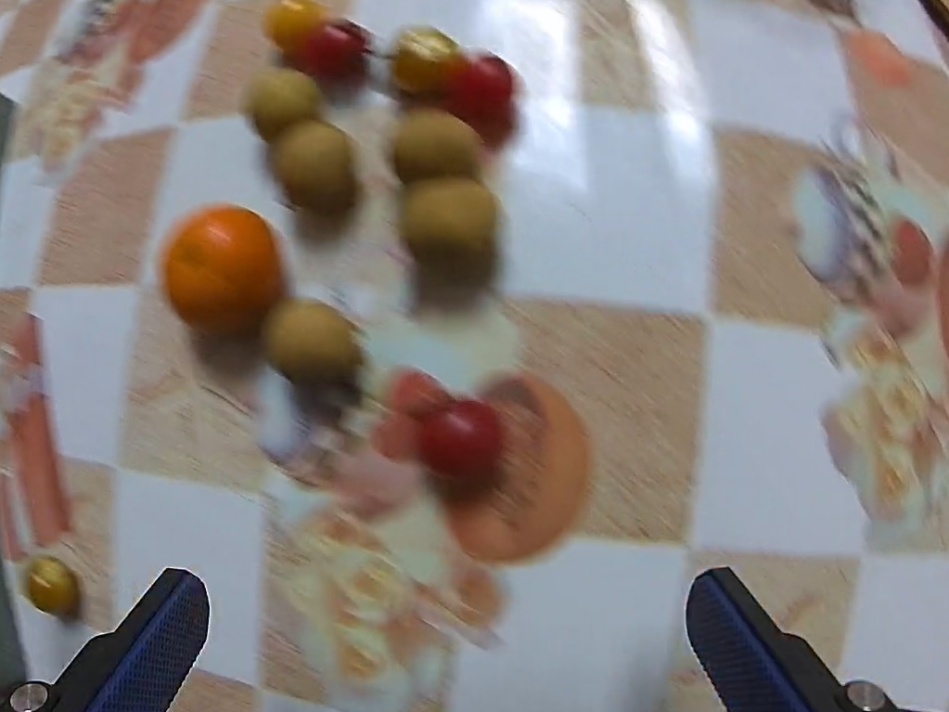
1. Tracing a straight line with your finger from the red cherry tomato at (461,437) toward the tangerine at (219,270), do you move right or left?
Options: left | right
left
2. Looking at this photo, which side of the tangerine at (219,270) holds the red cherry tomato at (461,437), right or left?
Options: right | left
right
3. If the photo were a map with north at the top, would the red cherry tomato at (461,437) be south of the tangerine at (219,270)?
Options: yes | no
yes
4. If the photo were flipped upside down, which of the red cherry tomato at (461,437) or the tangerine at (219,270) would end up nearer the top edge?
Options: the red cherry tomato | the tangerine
the red cherry tomato
